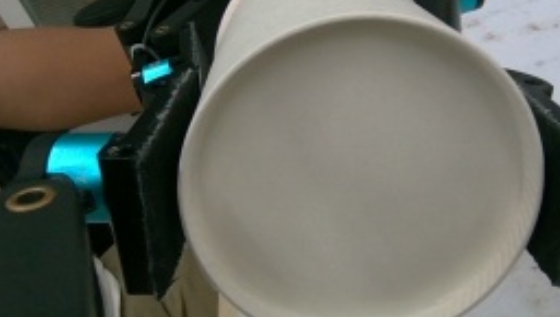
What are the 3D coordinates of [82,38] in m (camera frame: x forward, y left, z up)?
(0.382, 0.158, 0.097)

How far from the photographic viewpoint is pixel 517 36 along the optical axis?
39.8cm

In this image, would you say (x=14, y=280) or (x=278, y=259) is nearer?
(x=14, y=280)

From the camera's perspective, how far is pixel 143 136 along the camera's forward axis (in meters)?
0.078

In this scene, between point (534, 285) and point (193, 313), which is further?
point (193, 313)

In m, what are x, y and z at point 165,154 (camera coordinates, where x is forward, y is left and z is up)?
(0.082, 0.019, 0.001)

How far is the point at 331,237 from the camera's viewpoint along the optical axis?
0.079 meters

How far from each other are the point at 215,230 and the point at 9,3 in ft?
6.909

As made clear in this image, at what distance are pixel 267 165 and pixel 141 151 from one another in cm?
2.0

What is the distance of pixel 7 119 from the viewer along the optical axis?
1.306ft

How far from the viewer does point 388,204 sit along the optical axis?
0.245ft

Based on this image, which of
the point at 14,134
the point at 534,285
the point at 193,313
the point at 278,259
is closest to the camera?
the point at 278,259

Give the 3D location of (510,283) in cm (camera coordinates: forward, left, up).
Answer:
(22.6, -11.1, -6.0)

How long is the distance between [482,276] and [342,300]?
2.4 cm

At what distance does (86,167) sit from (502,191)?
0.070 meters

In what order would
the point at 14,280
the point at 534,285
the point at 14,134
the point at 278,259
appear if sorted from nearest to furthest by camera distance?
1. the point at 14,280
2. the point at 278,259
3. the point at 534,285
4. the point at 14,134

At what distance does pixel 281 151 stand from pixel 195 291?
347 mm

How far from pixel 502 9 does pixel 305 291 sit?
450mm

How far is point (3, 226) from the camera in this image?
0.064m

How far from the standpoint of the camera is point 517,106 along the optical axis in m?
0.069

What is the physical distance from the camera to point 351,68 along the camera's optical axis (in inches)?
2.66

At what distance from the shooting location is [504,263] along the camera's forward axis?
7.8 cm
